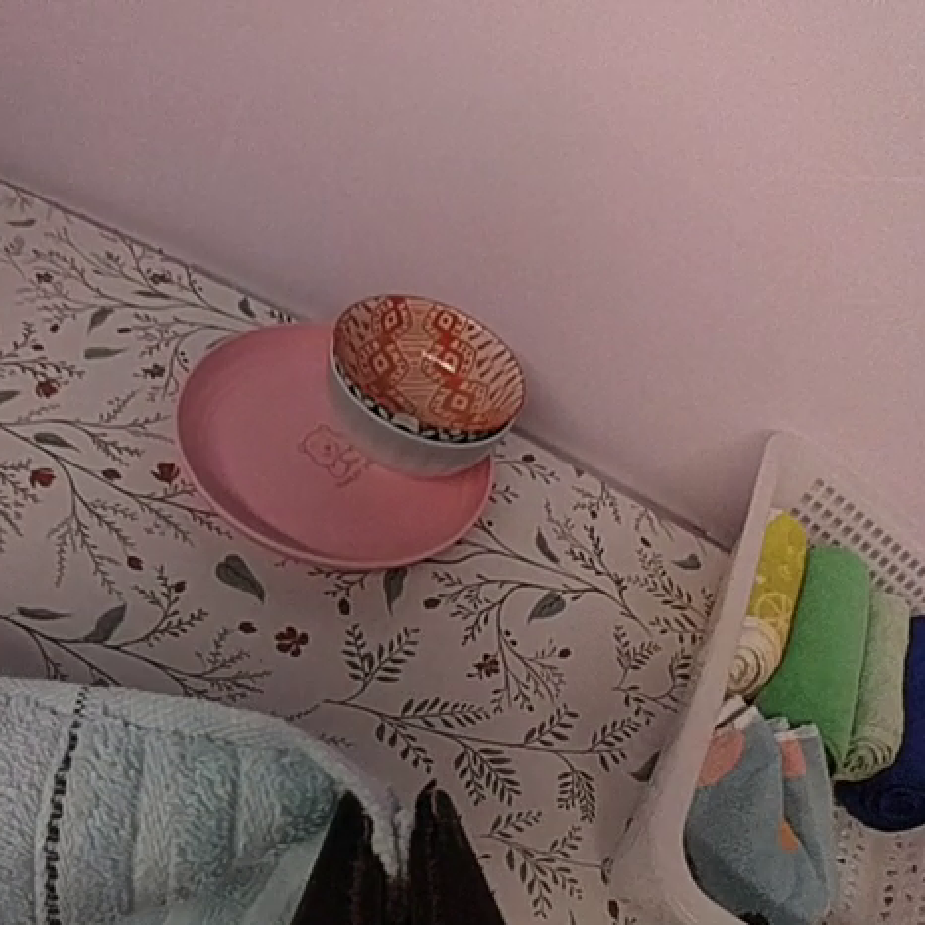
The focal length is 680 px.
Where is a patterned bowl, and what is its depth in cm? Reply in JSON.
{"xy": [413, 358], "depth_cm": 44.0}
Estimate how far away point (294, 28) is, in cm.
38.3
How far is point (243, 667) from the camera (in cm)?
31.9
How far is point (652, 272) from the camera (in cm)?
39.6
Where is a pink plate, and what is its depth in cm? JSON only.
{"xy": [286, 477], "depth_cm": 40.0}
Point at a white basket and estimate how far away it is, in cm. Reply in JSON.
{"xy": [890, 878], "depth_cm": 29.9}
